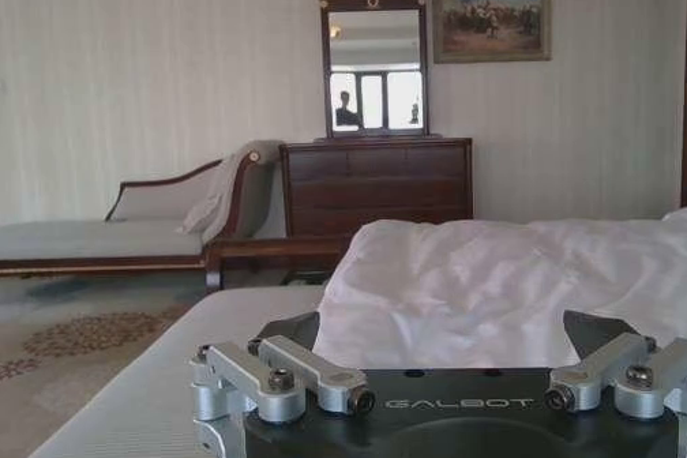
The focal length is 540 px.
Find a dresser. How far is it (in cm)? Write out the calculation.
Pixel: (346, 184)
Opposite edges: (283, 189), (470, 183)
Apparent size = sqrt((470 - 283)**2 + (189 - 183)**2) = 187 px
Actual size ~ 112.2 cm
Depth = focal length * actual size / apparent size = 540 * 112.2 / 187 = 324.0 cm
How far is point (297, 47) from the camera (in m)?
3.577
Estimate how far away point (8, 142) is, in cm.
353.3
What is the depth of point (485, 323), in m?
0.861
